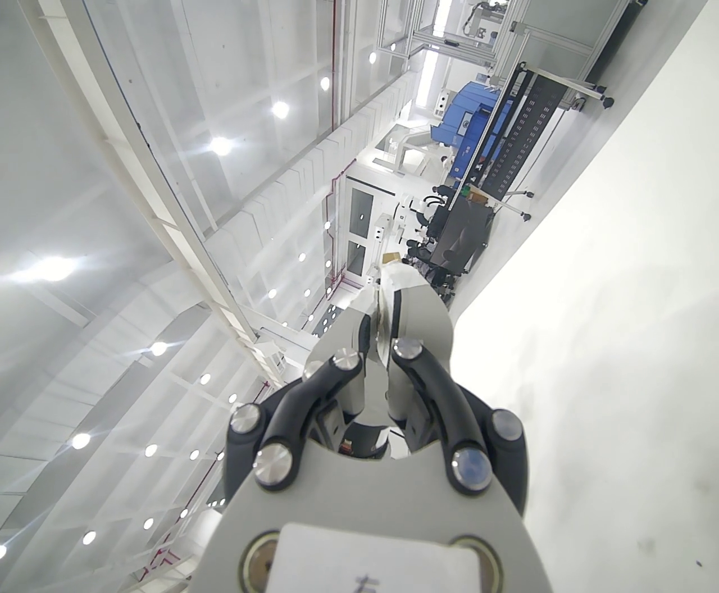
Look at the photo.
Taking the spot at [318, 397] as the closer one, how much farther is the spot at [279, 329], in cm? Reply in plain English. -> The spot at [279, 329] is 468.9 cm farther back.
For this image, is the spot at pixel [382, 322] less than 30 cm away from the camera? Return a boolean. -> True
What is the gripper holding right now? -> The gripper doesn't appear to be holding anything.
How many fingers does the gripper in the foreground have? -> The gripper has two fingers.
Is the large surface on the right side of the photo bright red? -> No, the large surface on the right is white.
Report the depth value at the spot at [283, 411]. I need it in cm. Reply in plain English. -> It's about 8.3 cm away.
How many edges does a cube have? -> A cube has twelve edges.
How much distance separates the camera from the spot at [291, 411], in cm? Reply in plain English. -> Roughly 8.2 cm.
